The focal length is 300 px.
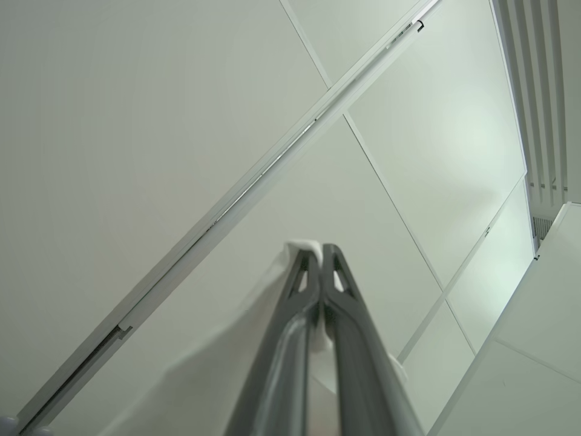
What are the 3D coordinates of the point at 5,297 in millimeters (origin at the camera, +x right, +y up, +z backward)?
(-491, -138, -546)

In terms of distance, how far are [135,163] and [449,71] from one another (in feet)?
3.170

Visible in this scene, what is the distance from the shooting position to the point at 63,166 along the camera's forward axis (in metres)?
0.553

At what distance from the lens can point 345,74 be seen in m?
0.794

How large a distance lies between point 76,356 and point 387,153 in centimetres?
90.7

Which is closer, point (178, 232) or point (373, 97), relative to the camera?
point (178, 232)

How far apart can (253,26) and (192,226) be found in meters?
0.448

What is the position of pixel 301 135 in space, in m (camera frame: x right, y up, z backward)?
(0.030, 0.209, -0.769)

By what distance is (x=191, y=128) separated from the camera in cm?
64.2

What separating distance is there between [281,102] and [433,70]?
542mm

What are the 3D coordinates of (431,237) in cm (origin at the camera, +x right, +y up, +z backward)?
(52.5, -7.0, -105.2)

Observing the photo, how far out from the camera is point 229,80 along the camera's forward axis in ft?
2.166

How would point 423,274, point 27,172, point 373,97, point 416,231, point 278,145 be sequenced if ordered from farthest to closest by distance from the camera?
point 423,274, point 416,231, point 373,97, point 278,145, point 27,172

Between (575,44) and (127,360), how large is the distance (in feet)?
5.010

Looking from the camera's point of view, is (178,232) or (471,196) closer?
(178,232)

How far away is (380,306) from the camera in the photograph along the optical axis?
3.386ft

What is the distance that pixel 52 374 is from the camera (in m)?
0.606

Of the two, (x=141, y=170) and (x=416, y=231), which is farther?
(x=416, y=231)

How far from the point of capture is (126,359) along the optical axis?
669mm

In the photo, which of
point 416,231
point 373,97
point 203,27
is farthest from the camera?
point 416,231

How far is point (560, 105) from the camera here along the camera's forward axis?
3.229 ft

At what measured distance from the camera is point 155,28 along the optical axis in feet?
1.889

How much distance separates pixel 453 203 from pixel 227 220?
2.780 ft
